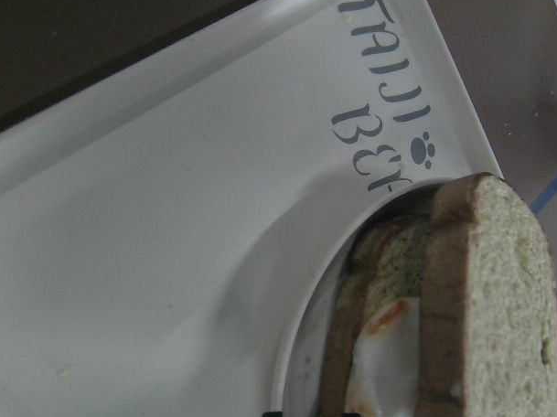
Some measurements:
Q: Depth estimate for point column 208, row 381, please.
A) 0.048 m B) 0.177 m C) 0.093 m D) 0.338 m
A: B) 0.177 m
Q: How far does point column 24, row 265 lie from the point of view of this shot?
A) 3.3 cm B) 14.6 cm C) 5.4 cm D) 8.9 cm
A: B) 14.6 cm
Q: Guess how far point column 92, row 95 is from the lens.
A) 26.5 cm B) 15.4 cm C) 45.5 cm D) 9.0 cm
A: B) 15.4 cm
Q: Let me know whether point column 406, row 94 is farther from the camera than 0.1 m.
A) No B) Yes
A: B) Yes
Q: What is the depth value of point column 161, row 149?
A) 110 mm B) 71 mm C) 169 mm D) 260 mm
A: C) 169 mm
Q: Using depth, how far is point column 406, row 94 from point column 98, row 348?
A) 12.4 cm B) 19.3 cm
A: B) 19.3 cm
